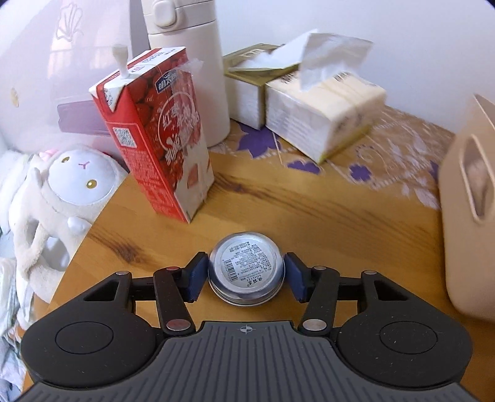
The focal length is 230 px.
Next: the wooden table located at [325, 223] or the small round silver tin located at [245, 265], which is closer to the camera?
small round silver tin
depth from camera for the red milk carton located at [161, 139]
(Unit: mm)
128
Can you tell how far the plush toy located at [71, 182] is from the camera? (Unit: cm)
30.0
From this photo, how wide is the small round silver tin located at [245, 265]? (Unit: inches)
1.8
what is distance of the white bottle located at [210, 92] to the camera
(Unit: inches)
7.8
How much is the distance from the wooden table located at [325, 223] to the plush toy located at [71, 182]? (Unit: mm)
375
